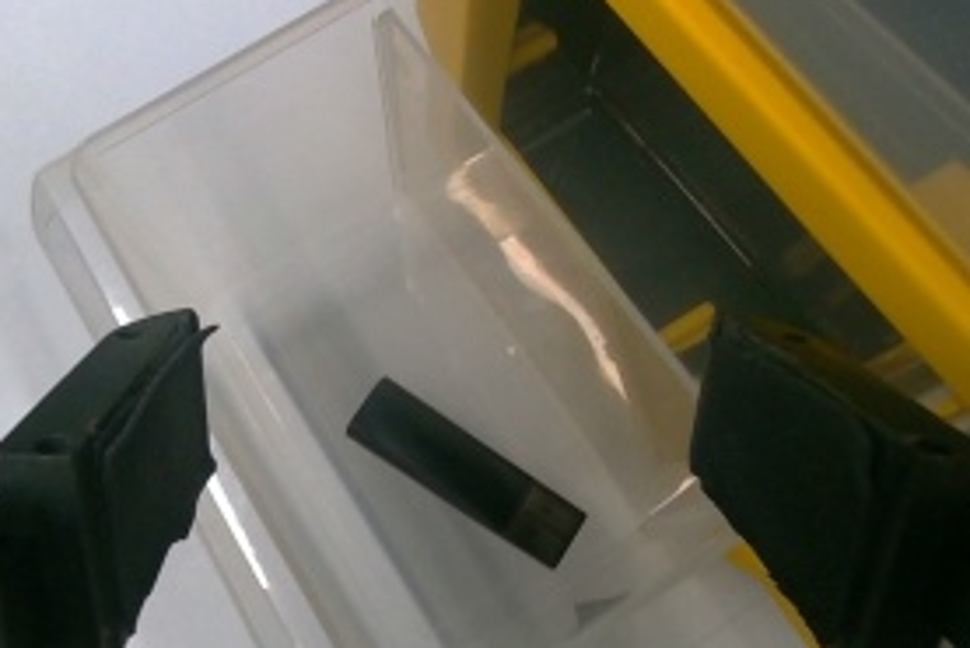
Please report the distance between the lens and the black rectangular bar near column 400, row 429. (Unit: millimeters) 190 mm.
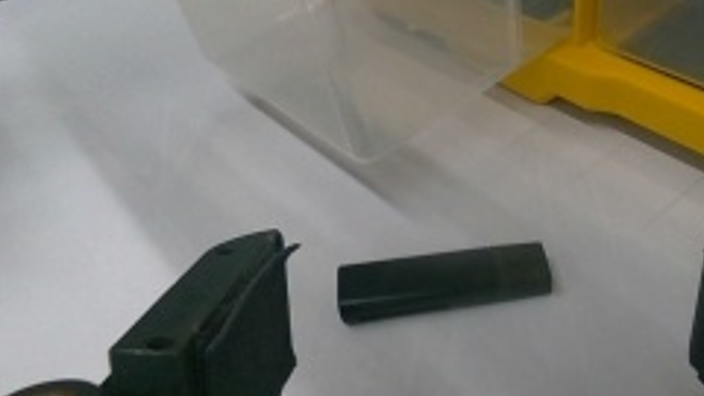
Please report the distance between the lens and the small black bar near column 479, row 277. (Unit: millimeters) 181 mm.
